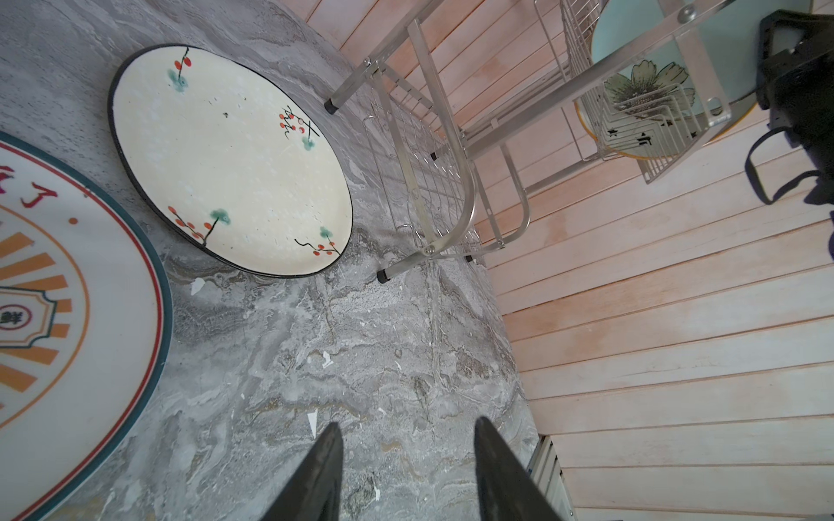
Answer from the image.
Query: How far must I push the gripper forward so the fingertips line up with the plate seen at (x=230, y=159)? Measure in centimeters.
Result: approx. 19.9 centimeters
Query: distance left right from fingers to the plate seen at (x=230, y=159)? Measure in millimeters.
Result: left 147 millimeters
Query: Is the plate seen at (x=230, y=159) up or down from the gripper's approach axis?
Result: up
